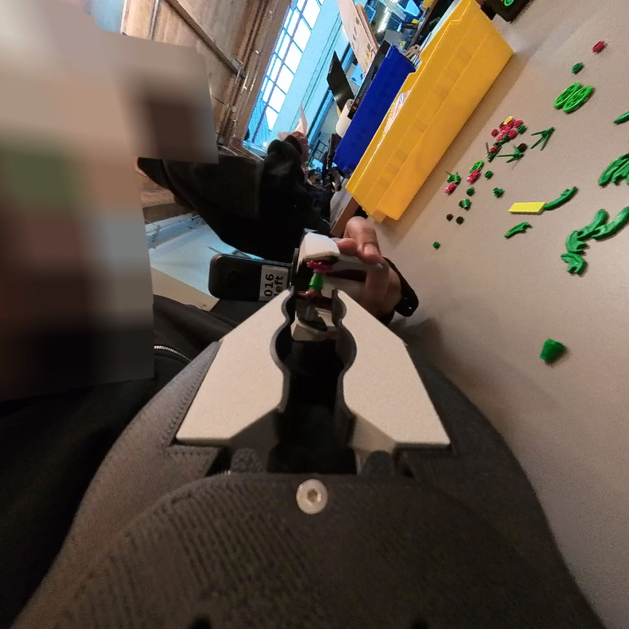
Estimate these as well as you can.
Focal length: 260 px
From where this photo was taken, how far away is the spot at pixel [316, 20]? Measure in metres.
Somewhere near 4.945 metres.
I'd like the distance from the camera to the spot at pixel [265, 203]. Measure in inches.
Close to 28.6 inches.
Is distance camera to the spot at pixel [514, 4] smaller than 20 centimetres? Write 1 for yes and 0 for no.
0
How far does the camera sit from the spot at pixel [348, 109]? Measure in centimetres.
195.4 centimetres or so.
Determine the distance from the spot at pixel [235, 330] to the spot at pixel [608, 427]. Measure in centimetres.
Roughly 15.8 centimetres in a straight line.
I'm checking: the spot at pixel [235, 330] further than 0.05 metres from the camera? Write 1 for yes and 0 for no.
1
